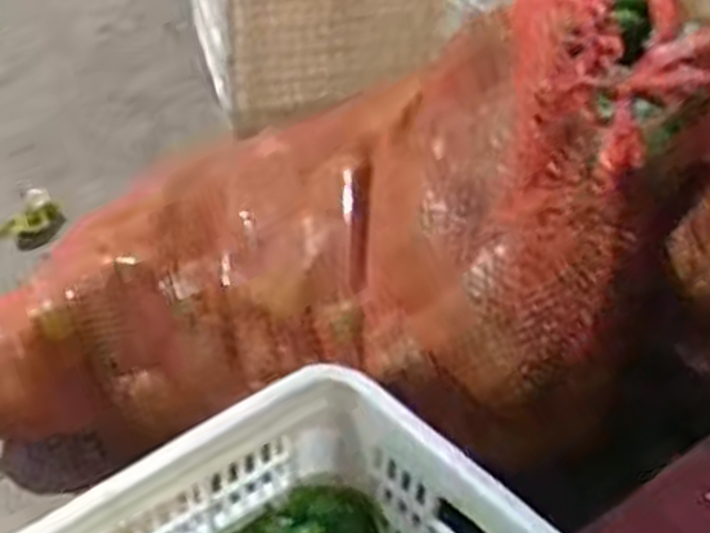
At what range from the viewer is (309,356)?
908 mm

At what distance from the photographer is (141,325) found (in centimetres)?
95.7

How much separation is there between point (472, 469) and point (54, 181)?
990 mm

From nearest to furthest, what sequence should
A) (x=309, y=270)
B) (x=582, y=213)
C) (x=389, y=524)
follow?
(x=582, y=213), (x=389, y=524), (x=309, y=270)

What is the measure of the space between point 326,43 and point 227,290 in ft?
1.65

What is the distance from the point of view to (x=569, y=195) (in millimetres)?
737

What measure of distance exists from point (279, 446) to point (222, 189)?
29.6cm

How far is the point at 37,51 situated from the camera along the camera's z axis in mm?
1530

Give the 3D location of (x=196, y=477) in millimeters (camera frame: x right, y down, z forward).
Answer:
(-115, 153, 747)

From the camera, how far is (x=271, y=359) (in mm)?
931

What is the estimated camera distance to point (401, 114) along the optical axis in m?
0.91

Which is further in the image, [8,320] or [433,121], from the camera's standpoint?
[8,320]

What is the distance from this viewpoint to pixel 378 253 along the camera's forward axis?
2.813 ft

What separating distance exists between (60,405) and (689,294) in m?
0.57

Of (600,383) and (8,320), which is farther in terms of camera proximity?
(8,320)

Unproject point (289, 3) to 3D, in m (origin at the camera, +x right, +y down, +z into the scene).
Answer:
(-0.081, -0.319, 1.311)

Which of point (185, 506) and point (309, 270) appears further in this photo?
point (309, 270)

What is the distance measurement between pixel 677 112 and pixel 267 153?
398 millimetres

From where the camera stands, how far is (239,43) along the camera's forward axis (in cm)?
133.6

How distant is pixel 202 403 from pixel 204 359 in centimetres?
4.3

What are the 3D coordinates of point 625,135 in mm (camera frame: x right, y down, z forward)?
(180, -86, 728)

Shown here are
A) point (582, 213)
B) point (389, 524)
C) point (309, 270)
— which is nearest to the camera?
point (582, 213)

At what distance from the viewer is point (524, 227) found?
745 mm
